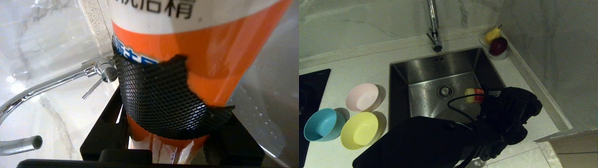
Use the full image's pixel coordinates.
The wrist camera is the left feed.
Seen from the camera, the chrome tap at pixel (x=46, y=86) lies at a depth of 381 mm.
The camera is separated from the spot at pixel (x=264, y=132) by 391 mm.
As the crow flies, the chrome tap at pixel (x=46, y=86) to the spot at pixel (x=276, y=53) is 511 mm.
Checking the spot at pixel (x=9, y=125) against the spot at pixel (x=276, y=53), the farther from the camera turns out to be the spot at pixel (x=9, y=125).
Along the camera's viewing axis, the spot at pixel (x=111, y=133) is 83 mm out.
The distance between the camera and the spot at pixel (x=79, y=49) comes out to 443 mm.
